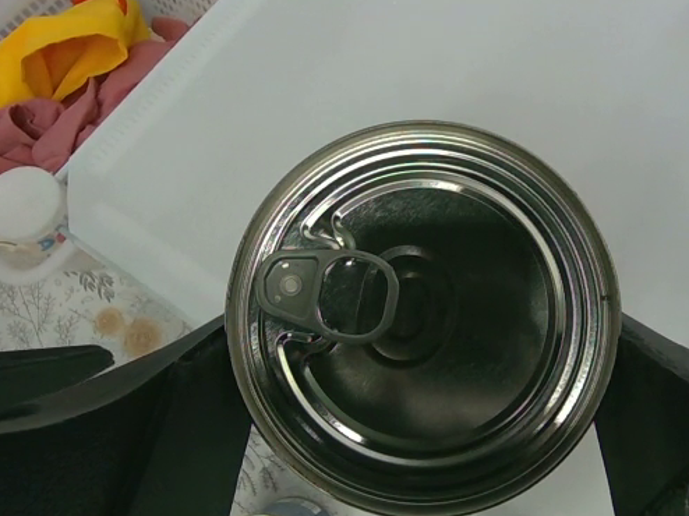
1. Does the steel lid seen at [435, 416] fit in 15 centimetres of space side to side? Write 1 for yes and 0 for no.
1
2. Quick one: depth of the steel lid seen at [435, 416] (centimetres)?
11.7
